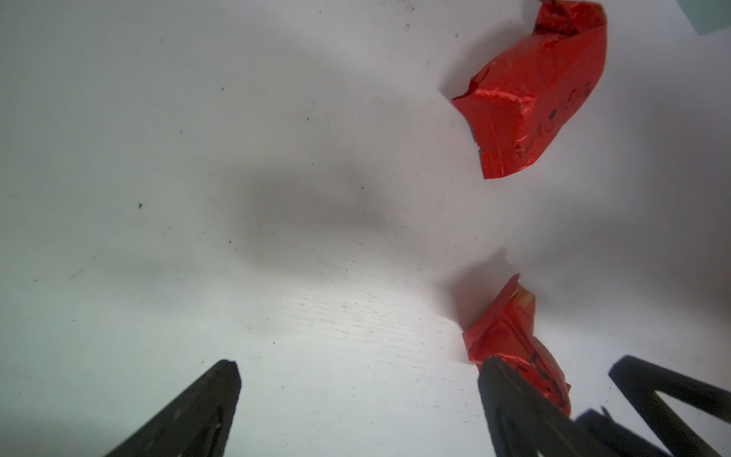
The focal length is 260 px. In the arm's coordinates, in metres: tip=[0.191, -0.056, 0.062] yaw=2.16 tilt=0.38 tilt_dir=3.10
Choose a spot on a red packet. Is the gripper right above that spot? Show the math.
Red packet: at (501, 337)
Where the gripper would land: (341, 303)
Gap right in the image: about 0.080 m
Gap up in the image: about -0.013 m
Image right, in the arm's axes = (cos(yaw), sin(yaw)) = (cos(2.16), sin(2.16)) = (-0.556, 0.831)
Image up, in the arm's axes = (-sin(yaw), cos(yaw)) = (-0.831, -0.556)
Move = gap right * image right + gap up * image up = 0.080 * (-0.556, 0.831) + (-0.013) * (-0.831, -0.556) = (-0.034, 0.074) m
New position = tip + move = (0.191, -0.056) + (-0.034, 0.074) = (0.157, 0.018) m
Distance to move = sqrt((-0.034)^2 + 0.074^2) = 0.081 m
Lined up (within 0.02 m)? 0.081 >= 0.02, so no
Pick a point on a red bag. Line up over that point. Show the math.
Red bag: at (531, 88)
Where the gripper would land: (341, 303)
Gap right in the image: about 0.087 m
Gap up in the image: about 0.104 m
Image right, in the arm's axes = (cos(yaw), sin(yaw)) = (cos(2.16), sin(2.16)) = (-0.556, 0.831)
Image up, in the arm's axes = (-sin(yaw), cos(yaw)) = (-0.831, -0.556)
Move = gap right * image right + gap up * image up = 0.087 * (-0.556, 0.831) + 0.104 * (-0.831, -0.556) = (-0.135, 0.014) m
New position = tip + move = (0.191, -0.056) + (-0.135, 0.014) = (0.056, -0.042) m
Distance to move = sqrt((-0.135)^2 + 0.014^2) = 0.136 m
Lined up before moving (within 0.02 m)? 0.136 >= 0.02, so no
